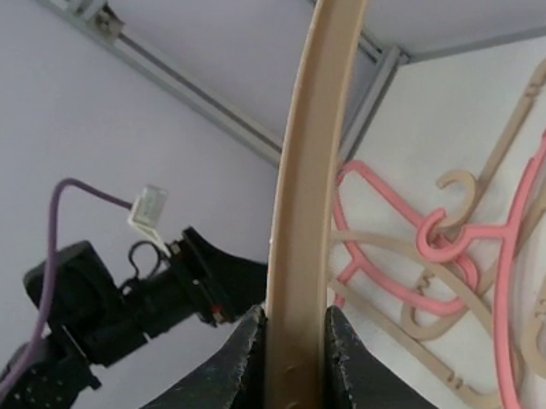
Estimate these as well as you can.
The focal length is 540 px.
Please report the distance between the lens and the point at (266,64). (Unit: millimeters)
Answer: The z-distance from the camera to the point at (266,64) is 940 mm.
Between the point at (112,225) and the point at (385,319), how far is it? (Unit: millimeters)
Answer: The straight-line distance between the point at (385,319) and the point at (112,225) is 428 mm.
What's the length of the vector from the point at (266,64) to the point at (463,253)? (Unit: millimeters)
Answer: The segment joining the point at (266,64) and the point at (463,253) has a length of 493 mm.
So how far away from us is the point at (334,96) in this picture? (Unit: millimeters)
Answer: The point at (334,96) lies at roughly 135 mm from the camera.
please estimate depth for the point at (456,227)
(Unit: millimeters)
Answer: The point at (456,227) has a depth from the camera of 656 mm.
Could you check if the point at (159,17) is closer to the camera than 1700 mm? Reply YES or NO.
Answer: YES
Is the point at (385,319) in excess of 300 mm from the lens? Reply YES or NO.
Answer: YES
From where the camera is, is the point at (112,225) the more distant one compared to the point at (463,253)? Reply YES or NO.
Answer: YES
